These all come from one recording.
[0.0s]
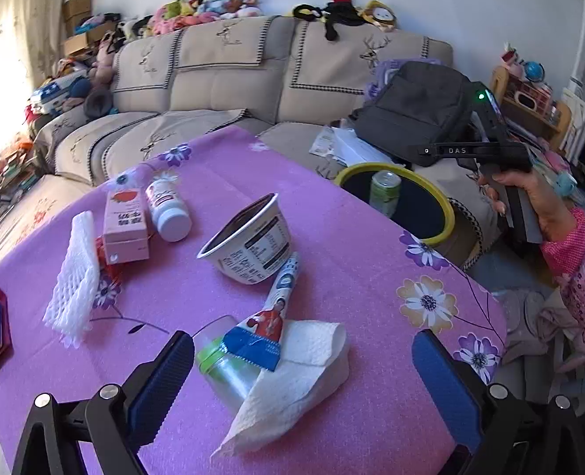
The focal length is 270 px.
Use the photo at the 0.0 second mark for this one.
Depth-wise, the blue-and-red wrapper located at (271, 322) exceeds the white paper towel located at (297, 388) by 2.7 cm.
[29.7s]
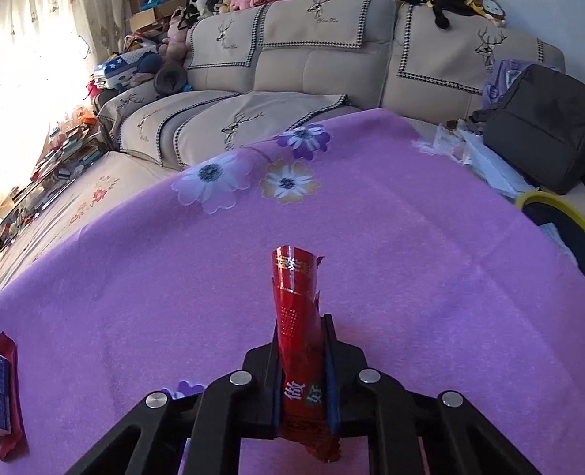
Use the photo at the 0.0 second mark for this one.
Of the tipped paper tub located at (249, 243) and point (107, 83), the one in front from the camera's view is the tipped paper tub located at (249, 243).
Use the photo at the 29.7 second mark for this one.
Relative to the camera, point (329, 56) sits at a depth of 104.1 cm.
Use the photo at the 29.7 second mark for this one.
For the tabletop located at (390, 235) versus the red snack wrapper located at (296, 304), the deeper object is the tabletop.
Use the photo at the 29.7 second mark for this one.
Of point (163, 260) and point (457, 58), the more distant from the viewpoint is point (457, 58).
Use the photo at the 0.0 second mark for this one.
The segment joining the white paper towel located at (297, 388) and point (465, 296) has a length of 23.6 cm.
